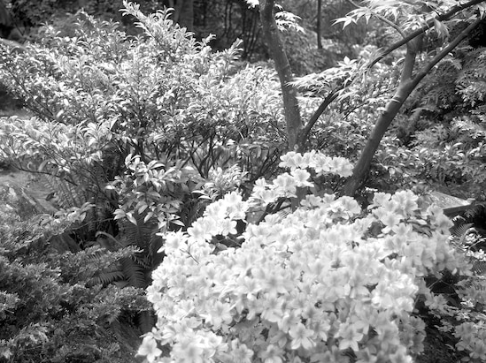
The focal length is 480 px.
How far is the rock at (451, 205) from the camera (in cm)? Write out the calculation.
Edge pixels: (427, 195), (473, 205)
Real size ~ 31.0 cm
Size in pixels = sqrt((473 - 427)**2 + (205 - 195)**2) = 47 px
Depth = focal length * real size / size in pixels = 480 * 31.0 / 47 = 316.6 cm
